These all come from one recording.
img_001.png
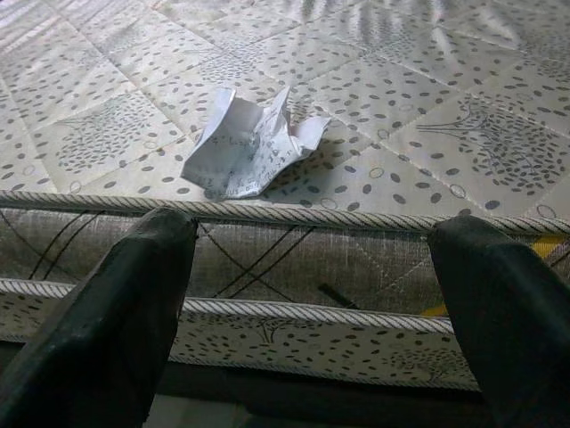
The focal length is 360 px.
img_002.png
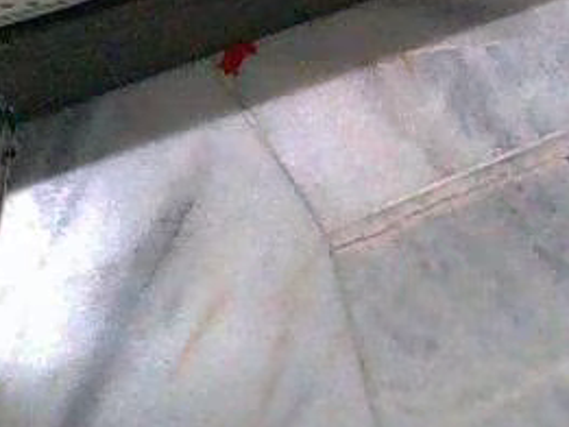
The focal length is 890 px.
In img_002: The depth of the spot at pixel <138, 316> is 699 mm.
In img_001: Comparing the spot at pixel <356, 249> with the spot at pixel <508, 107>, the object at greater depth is the spot at pixel <508, 107>.
